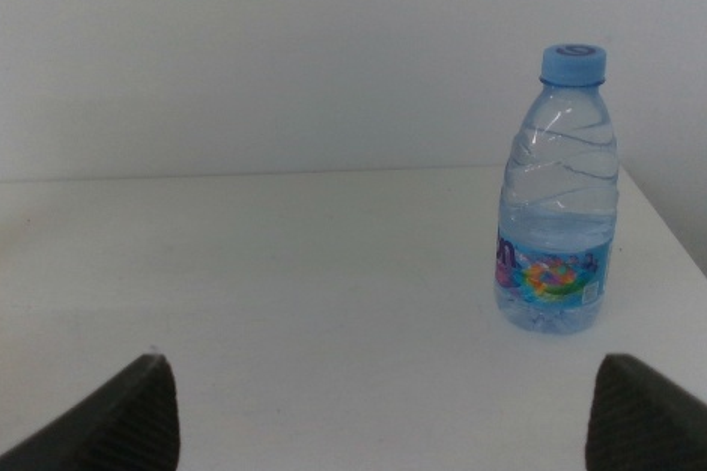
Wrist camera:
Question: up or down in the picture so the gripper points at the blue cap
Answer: Move the hand up.

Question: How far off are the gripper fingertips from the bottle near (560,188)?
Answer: 27.1 cm away.

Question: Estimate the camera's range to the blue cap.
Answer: Somewhere near 33.2 cm.

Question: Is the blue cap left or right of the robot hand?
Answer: Right, no doubt.

